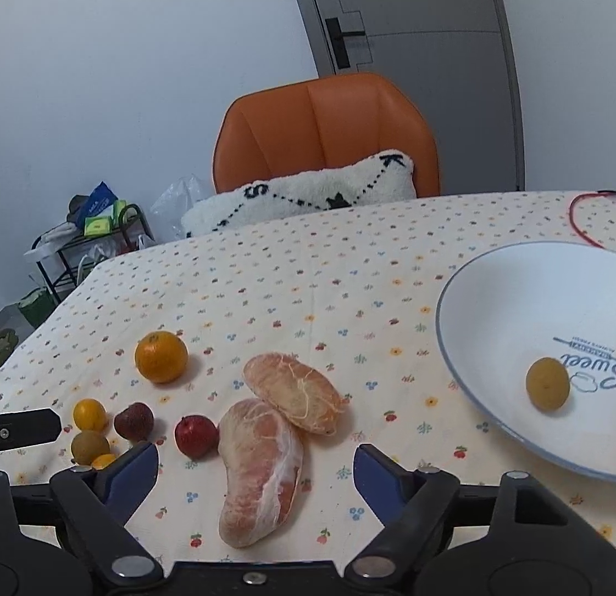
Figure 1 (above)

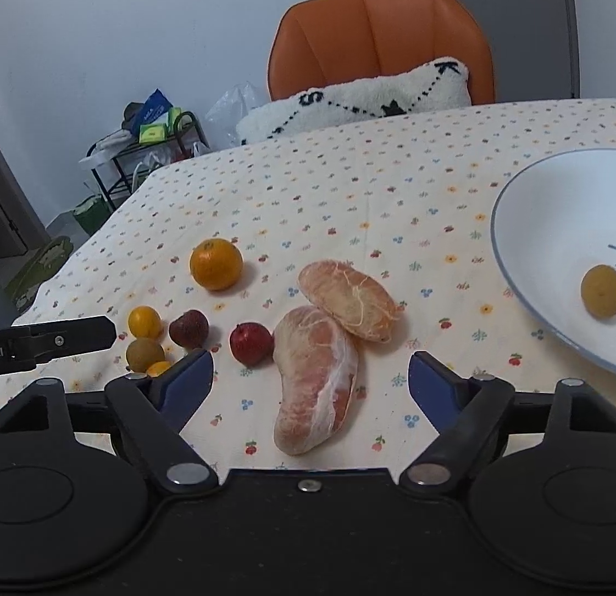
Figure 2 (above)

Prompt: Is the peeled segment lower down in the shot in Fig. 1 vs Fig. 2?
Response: yes

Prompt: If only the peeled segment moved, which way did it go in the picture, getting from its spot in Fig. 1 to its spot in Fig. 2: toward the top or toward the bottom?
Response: toward the top

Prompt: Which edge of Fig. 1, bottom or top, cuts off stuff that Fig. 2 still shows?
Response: bottom

